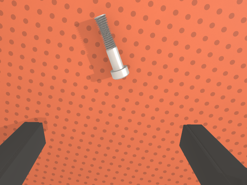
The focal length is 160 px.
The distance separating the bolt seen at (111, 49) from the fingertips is 70mm.
